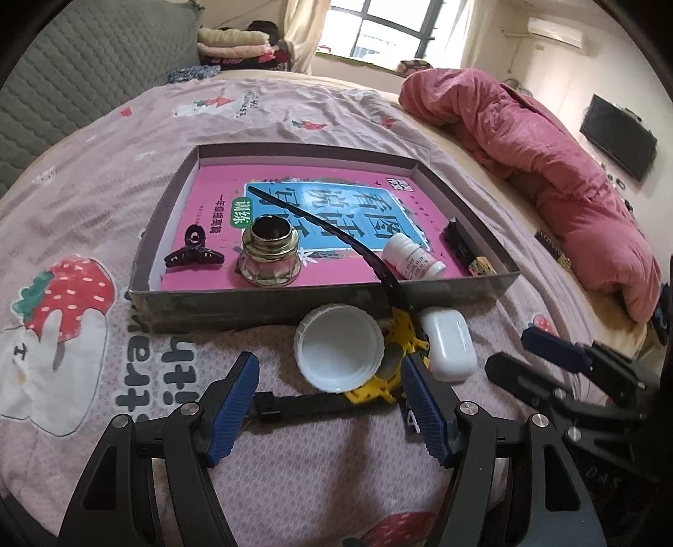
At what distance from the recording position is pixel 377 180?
1.035 feet

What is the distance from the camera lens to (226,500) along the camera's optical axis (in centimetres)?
9.0

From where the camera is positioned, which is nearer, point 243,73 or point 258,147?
point 258,147

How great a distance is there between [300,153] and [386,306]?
230 mm

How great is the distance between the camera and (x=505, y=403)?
0.151 metres

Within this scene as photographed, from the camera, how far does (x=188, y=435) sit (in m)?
0.059

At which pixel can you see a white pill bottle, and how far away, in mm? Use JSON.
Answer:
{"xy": [410, 257], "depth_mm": 183}

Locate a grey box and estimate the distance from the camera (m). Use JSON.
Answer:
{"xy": [261, 305], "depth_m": 0.138}

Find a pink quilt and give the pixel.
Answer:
(547,168)

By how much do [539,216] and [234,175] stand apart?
73.2cm

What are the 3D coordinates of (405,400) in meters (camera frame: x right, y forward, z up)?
(0.044, 0.141, -0.067)

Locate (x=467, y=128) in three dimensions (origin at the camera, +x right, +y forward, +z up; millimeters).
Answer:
(477, 700, 565)

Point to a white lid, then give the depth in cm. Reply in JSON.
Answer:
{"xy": [340, 352], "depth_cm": 14.5}

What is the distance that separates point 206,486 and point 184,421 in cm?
2.6

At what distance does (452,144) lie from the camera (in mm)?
695

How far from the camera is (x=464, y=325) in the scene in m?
0.179

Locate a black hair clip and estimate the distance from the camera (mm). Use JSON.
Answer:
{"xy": [192, 253], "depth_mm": 158}

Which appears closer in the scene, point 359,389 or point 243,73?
point 359,389

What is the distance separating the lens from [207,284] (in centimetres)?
16.0

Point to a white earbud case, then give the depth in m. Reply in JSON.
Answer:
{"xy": [448, 347], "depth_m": 0.162}

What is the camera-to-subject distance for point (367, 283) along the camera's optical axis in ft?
0.480

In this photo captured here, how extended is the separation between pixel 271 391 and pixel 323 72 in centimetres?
301.7

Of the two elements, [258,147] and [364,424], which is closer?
[364,424]
